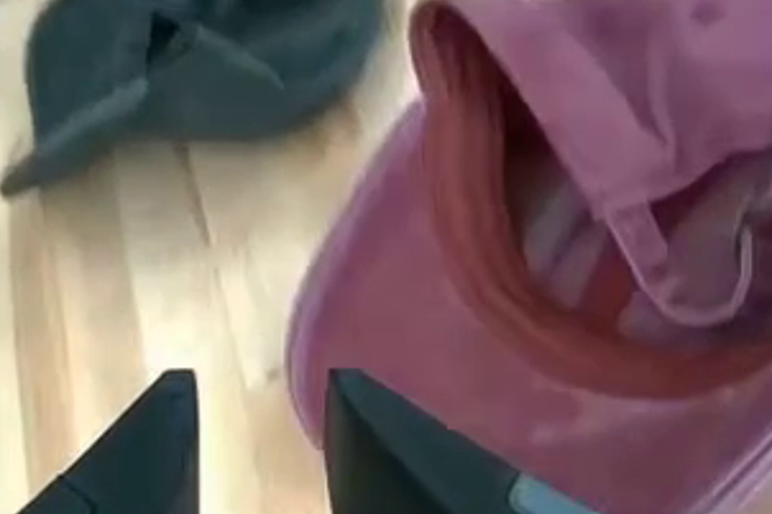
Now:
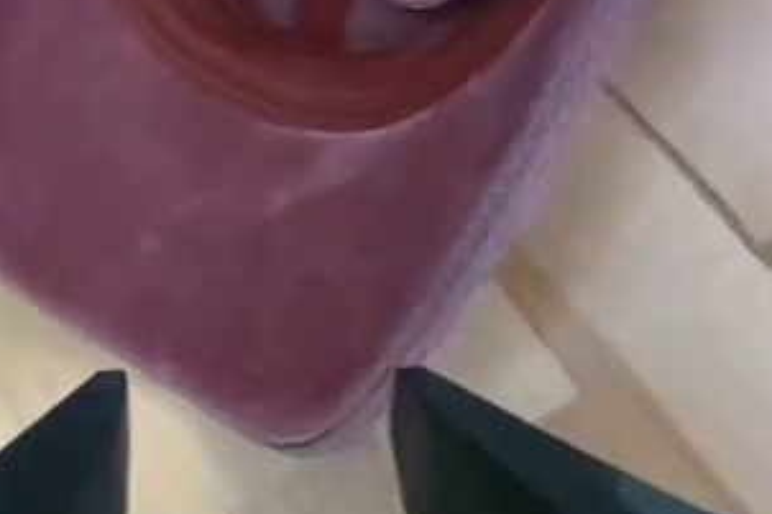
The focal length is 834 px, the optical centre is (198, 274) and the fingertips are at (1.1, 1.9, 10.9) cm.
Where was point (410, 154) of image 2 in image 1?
[661, 429]
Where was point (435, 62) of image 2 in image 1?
[692, 368]
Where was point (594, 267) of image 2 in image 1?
out of view
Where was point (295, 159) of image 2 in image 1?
[563, 407]
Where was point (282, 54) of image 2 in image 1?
[571, 330]
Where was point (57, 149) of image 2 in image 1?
[375, 348]
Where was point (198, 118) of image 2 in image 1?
[489, 356]
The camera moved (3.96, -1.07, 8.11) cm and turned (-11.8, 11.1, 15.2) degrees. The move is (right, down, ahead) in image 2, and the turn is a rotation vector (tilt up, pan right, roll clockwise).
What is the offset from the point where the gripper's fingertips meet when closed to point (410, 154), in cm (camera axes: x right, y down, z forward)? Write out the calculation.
Same point in image 1: (661, 429)
Lens distortion: too large to triangulate
Depth by eye: about 18.5 cm
Right of the camera = (x - centre x) * depth / focal length = (410 - 198) * 18.5 / 834 = 4.7 cm
Down from the camera = (y - centre y) * depth / focal length = (154 - 274) * 18.5 / 834 = -2.7 cm
Offset = (right, down, depth) - fingertips = (4.7, -2.7, 18.5) - (1.1, 1.9, 10.9) = (3.6, -4.6, 7.6) cm
Would the fingertips close on that exact spot? no
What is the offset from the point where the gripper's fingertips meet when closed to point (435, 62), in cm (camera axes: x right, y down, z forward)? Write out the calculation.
Same point in image 1: (692, 368)
Lens distortion: too large to triangulate
Depth by eye: about 18.9 cm
Right of the camera = (x - centre x) * depth / focal length = (435 - 198) * 18.9 / 834 = 5.4 cm
Down from the camera = (y - centre y) * depth / focal length = (62 - 274) * 18.9 / 834 = -4.8 cm
Offset = (right, down, depth) - fingertips = (5.4, -4.8, 18.9) - (1.1, 1.9, 10.9) = (4.3, -6.7, 8.0) cm
Would the fingertips close on that exact spot? no
